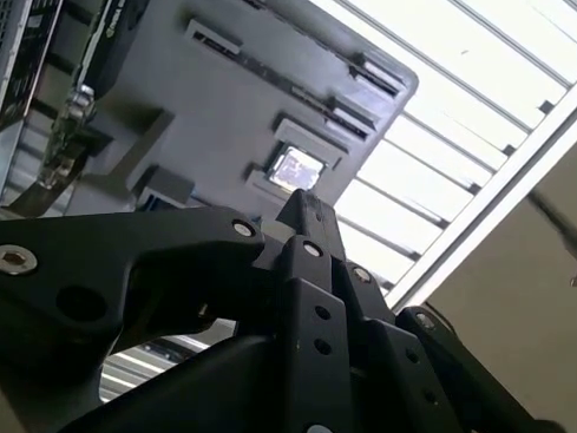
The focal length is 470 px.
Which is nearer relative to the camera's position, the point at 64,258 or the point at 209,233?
the point at 64,258

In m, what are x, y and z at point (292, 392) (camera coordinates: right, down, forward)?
(0.001, 0.026, 0.068)

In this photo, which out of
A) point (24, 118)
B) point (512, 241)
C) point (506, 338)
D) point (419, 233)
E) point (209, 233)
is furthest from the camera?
point (506, 338)

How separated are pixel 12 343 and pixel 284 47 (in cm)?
29.4

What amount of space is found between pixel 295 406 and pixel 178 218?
0.052 meters

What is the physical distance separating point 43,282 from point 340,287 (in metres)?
0.071

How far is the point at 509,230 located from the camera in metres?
1.330

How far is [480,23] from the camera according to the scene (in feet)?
1.059

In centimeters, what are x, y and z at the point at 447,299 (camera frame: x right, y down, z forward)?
(50.3, 26.1, 145.9)

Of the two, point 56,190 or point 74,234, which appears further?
point 56,190

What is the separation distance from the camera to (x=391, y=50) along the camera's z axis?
333mm

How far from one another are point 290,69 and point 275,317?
0.879ft

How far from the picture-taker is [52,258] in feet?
0.244

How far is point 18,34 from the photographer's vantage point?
0.277m

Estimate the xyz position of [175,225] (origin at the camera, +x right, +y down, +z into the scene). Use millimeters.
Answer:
(-24, 2, 100)

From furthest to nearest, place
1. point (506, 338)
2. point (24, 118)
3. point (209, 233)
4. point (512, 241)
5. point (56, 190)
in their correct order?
point (506, 338) → point (512, 241) → point (24, 118) → point (56, 190) → point (209, 233)

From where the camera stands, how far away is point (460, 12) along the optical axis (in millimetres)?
320

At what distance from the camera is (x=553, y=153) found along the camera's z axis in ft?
1.192

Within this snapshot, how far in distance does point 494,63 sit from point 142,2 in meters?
0.242

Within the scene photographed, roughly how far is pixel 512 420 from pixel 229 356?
56mm

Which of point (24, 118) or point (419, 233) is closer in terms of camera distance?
point (24, 118)

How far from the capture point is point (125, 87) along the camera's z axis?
0.341 metres

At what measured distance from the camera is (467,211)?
1.298ft
